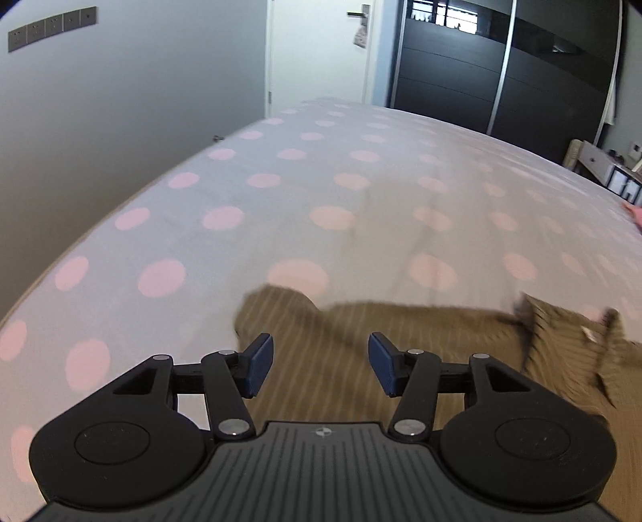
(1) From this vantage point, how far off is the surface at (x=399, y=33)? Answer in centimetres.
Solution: The surface at (x=399, y=33) sits about 153cm away.
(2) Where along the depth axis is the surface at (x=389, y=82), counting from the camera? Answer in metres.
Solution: Close to 1.78m.
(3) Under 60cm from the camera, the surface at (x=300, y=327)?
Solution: Yes.
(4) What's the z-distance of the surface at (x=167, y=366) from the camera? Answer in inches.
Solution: Roughly 3in.
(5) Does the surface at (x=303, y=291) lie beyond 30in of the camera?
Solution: No.
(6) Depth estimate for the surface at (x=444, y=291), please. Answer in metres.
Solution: 0.36m, roughly.
